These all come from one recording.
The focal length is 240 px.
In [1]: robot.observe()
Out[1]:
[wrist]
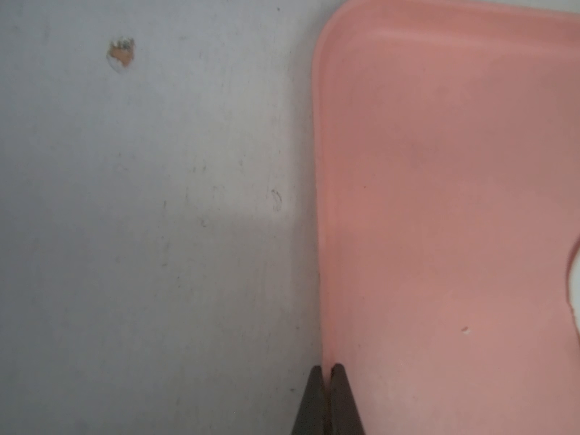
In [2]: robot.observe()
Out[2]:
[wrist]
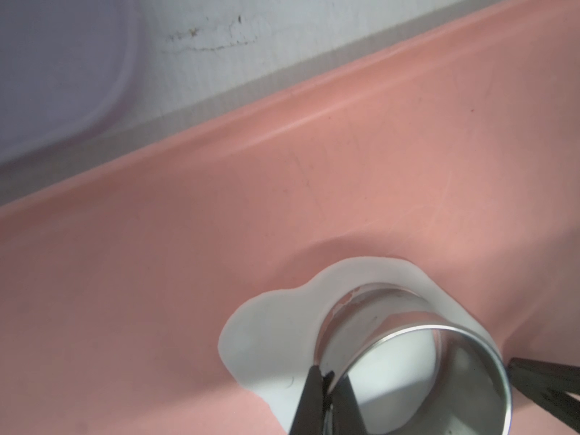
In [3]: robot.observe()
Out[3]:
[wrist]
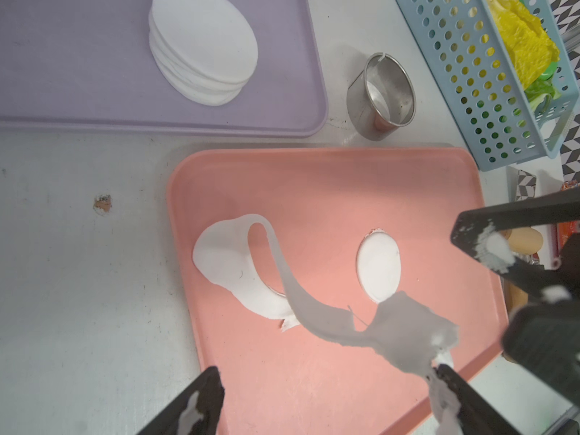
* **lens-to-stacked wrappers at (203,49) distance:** 7.2 inches.
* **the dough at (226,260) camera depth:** 7.8 inches.
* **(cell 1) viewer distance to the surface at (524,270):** 4.2 inches.
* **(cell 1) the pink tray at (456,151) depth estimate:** 4.6 inches.
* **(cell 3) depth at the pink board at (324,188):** 9.7 inches.
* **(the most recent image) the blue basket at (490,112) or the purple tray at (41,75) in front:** The purple tray.
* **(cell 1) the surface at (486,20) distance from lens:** 4.6 inches.
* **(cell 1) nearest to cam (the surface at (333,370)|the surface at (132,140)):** The surface at (333,370).
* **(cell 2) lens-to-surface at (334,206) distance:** 4.2 inches.
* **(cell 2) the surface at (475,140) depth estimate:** 4.3 inches.
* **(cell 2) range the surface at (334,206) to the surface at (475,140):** 2.9 inches.
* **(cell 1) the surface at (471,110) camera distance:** 4.7 inches.
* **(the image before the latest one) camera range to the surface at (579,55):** 4.3 inches.
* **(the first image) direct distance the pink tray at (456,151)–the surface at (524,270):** 2.5 inches.
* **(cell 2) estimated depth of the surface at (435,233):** 4.4 inches.
